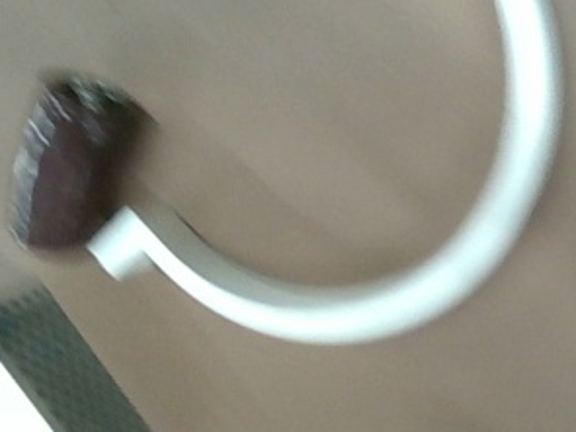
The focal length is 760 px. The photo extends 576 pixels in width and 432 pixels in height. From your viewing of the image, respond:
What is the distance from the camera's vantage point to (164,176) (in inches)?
11.64

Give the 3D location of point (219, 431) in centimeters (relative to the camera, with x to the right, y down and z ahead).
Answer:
(-2.7, 8.8, 31.5)

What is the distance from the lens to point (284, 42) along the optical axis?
0.261 meters

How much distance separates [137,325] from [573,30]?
0.665ft

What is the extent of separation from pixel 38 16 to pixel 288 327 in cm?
14.8

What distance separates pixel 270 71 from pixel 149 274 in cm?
9.8

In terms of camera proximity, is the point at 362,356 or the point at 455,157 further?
the point at 362,356

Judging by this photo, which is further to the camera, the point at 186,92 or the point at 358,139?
the point at 186,92

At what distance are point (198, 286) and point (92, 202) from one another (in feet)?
0.170

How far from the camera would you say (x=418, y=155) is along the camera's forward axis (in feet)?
0.820

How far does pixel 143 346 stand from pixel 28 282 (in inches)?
2.29

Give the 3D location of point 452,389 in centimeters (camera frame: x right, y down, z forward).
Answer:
(5.9, 6.3, 26.5)

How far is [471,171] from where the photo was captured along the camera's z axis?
24.3cm

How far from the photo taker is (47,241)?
29.6 centimetres

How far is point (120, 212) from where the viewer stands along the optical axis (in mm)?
308

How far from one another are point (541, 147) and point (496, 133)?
29mm

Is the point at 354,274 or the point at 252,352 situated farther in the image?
the point at 252,352

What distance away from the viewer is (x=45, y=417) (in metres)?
0.302

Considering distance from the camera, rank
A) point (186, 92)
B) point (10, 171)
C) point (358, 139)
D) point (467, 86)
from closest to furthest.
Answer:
point (467, 86) → point (358, 139) → point (186, 92) → point (10, 171)

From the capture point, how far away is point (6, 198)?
332mm

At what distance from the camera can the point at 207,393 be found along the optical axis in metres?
0.313

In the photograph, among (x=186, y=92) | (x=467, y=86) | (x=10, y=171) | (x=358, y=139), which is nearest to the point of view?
(x=467, y=86)

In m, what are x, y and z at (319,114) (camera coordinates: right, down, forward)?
(0.011, -0.034, 0.262)
